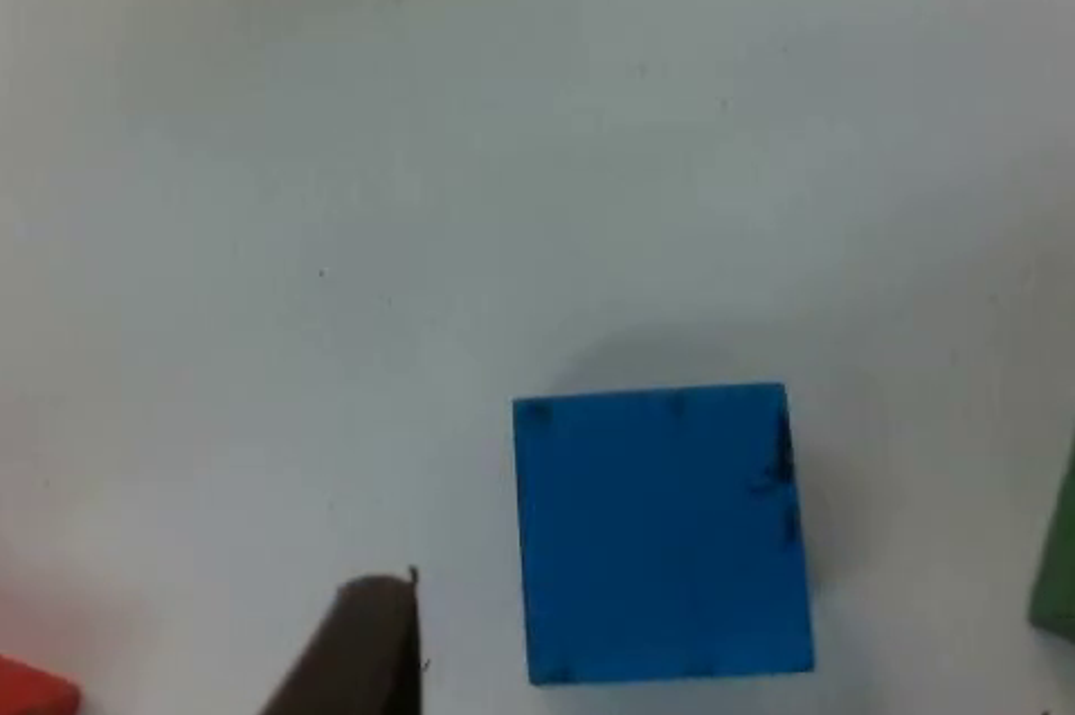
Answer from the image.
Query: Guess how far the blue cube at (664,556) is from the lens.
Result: 23.0 centimetres
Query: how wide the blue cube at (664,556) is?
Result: 4.6 centimetres
